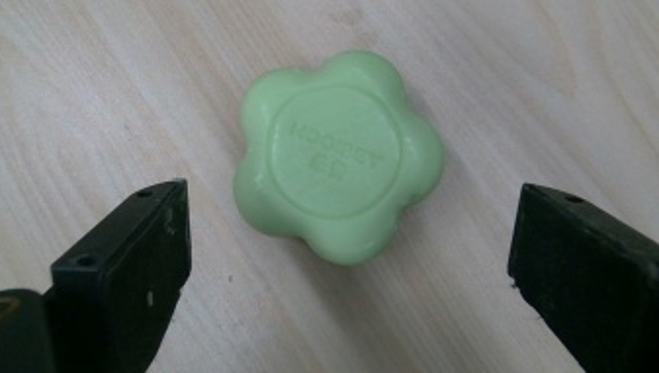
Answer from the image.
Estimate how far from the lens point x=253, y=221 is. (in mm) Leave out the unit.
Answer: 124
Estimate how far from the lens point x=73, y=65 is. (in mm) Leave out the unit.
Answer: 155
Estimate how far from the lens point x=607, y=202 is. (in mm) Leave out the unit.
Answer: 155
Estimate how far from the lens point x=382, y=354 is. (in mm) Leave out the unit.
Answer: 154
Estimate how far from the lens point x=652, y=319 is. (in mm) Leave out the unit.
Answer: 64
Estimate how far from the lens point x=321, y=264 is. (in mm) Leave out the unit.
Answer: 154
